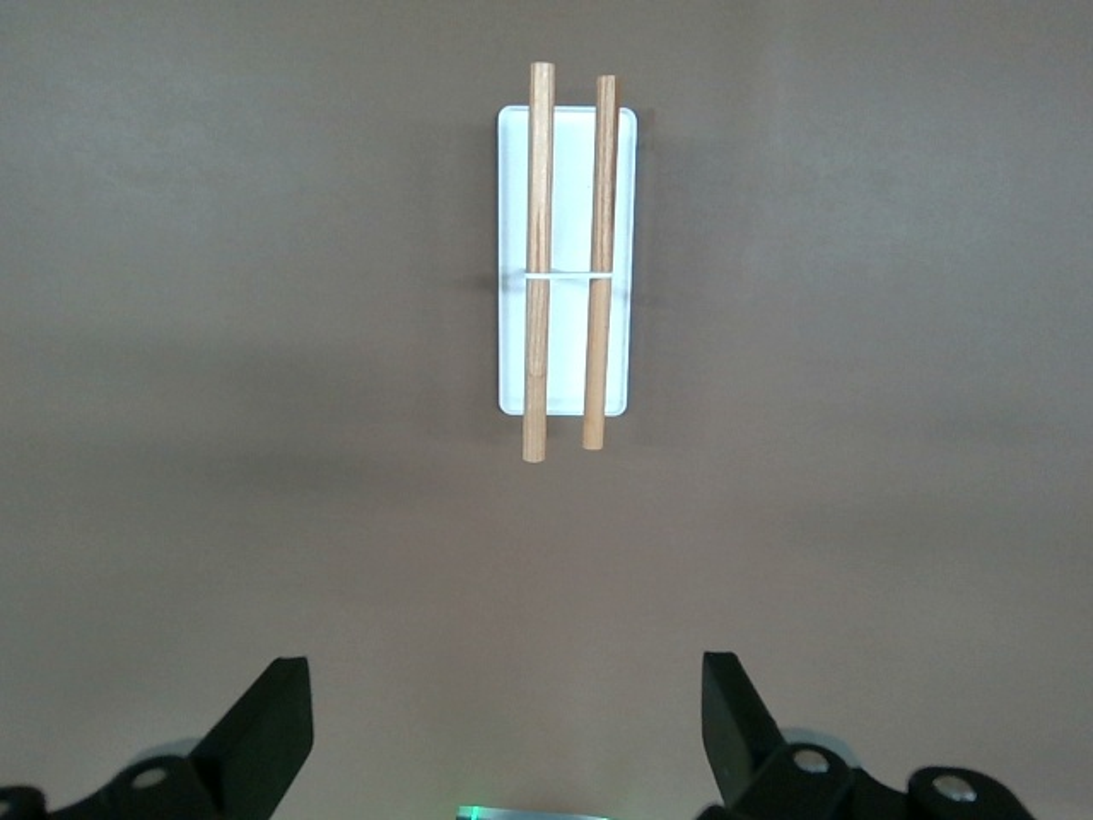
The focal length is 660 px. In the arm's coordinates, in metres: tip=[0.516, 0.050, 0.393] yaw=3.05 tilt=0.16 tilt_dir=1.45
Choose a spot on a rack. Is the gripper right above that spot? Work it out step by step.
Rack: pixel (567, 257)
Going straight down, the gripper lands at: (537, 413)
Offset right in the picture ≈ 0.022 m
Offset up in the picture ≈ 0.096 m
Picture right, in the arm's axes = (cos(yaw), sin(yaw)) = (cos(3.05), sin(3.05)) = (-0.996, 0.091)
Picture up, in the arm's axes = (-sin(yaw), cos(yaw)) = (-0.091, -0.996)
Move = offset right · picture right + offset up · picture up = 0.022 · (-0.996, 0.091) + 0.096 · (-0.091, -0.996) = (-0.031, -0.094) m
Goal = tip + move = (0.516, 0.050) + (-0.031, -0.094) = (0.485, -0.044) m
Distance to move = √((-0.031)² + (-0.094)²) = 0.099 m
Lined up (within 0.02 m)? 0.099 ≥ 0.02, so no
